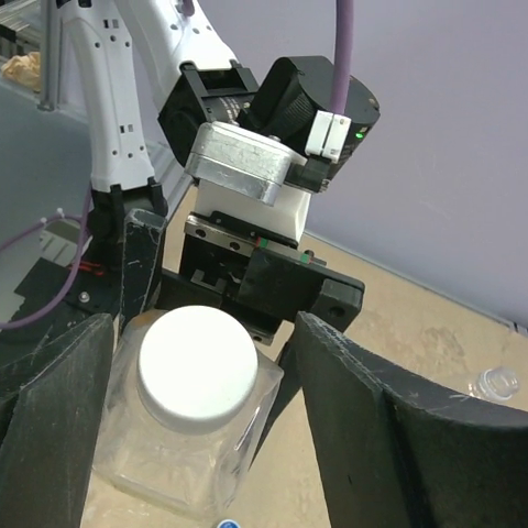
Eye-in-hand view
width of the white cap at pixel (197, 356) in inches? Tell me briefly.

The estimated width of the white cap at pixel (197, 356) is 1.5 in.

